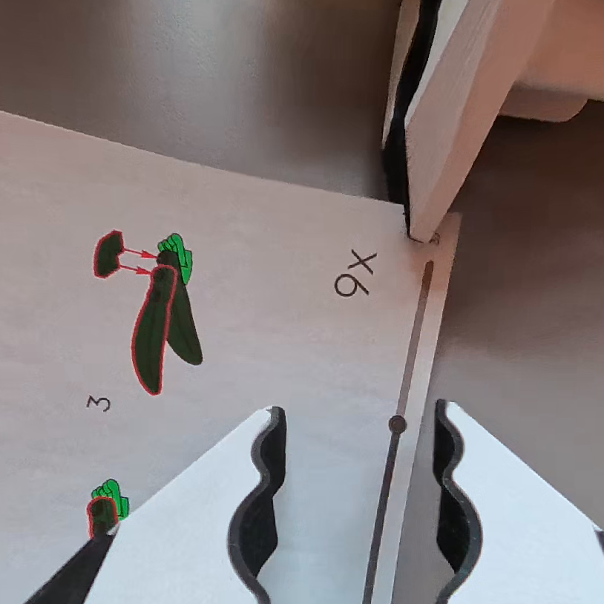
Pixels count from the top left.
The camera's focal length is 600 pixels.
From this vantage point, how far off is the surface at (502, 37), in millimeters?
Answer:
143 millimeters.
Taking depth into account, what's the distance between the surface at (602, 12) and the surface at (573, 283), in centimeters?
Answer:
6.4 centimeters.
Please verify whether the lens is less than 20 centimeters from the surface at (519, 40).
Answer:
Yes.
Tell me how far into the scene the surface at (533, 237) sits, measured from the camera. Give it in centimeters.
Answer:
18.2 centimeters.
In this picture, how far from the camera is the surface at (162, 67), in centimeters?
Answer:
19.3 centimeters.
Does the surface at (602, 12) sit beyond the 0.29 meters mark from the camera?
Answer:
No.
